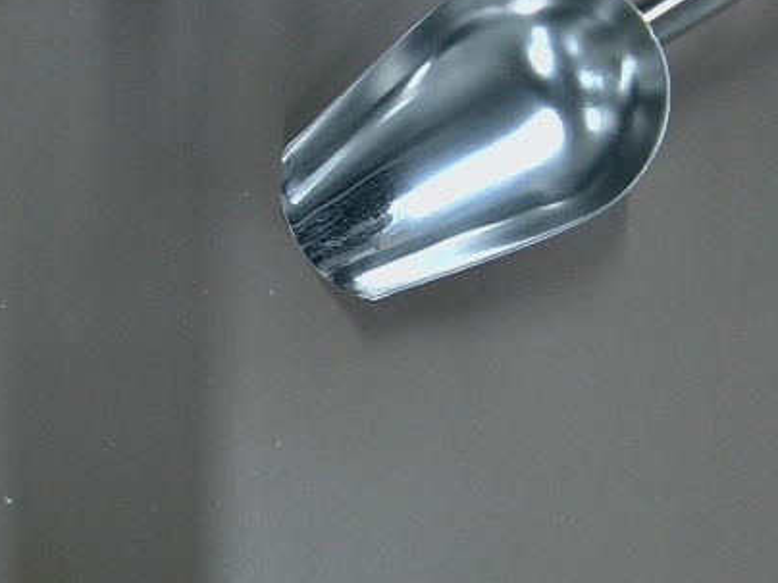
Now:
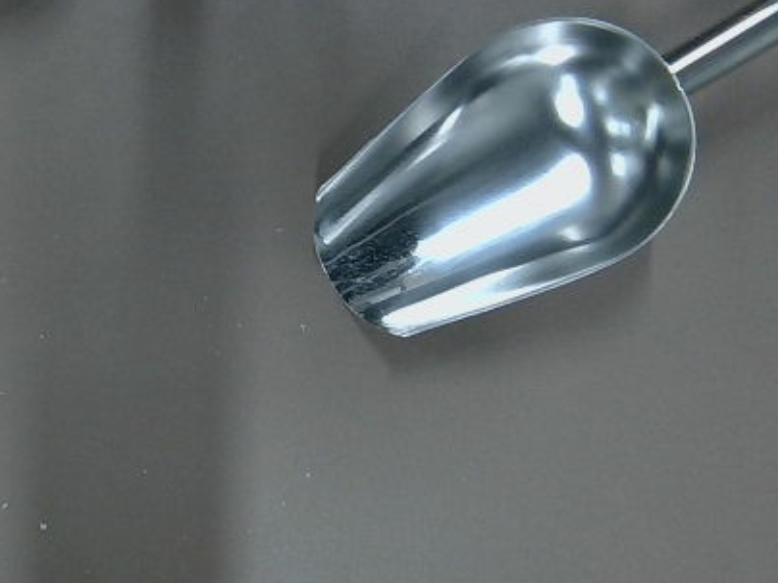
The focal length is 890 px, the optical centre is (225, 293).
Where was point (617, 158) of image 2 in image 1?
[591, 112]
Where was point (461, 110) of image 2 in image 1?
[430, 63]
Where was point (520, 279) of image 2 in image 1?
[493, 239]
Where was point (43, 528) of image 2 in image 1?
[9, 502]
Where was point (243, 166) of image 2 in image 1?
[208, 127]
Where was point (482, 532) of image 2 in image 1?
[457, 498]
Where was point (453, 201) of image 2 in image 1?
[423, 158]
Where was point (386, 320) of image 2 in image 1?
[356, 283]
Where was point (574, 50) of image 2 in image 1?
[546, 0]
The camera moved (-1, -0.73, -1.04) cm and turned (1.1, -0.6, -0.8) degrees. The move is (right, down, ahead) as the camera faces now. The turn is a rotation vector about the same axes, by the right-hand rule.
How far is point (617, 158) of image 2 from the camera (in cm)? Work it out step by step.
In image 1: (591, 112)
Lens distortion: small
Without the rotation = (591, 112) rotated by (-1.1, 0.6, 0.8) degrees = (603, 134)
Disparity in y = 134 - 158 = -24 px
Pixels from centre = 134 - 293 = -159 px
Depth = (focal length · move down - pixels from centre · move ahead) / disparity = (890 · (-0.73) - (-159) · (-1.04)) / (-24) = (-649.7 - 165.36) / (-24) = -815.06 / (-24) = 34.0 cm
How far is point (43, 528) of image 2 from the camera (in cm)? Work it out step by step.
In image 1: (9, 502)
Lens distortion: small
Without the rotation = (9, 502) rotated by (-1.1, 0.6, 0.8) degrees = (15, 517)
Disparity in x = 15 - 43 = -28 px
Pixels from centre = 15 - 225 = -210 px
Depth = (focal length · move right - pixels from centre · move ahead) / disparity = (890 · (-1) - (-210) · (-1.04)) / (-28) = (-890 - 218.4) / (-28) = -1108.4 / (-28) = 39.6 cm
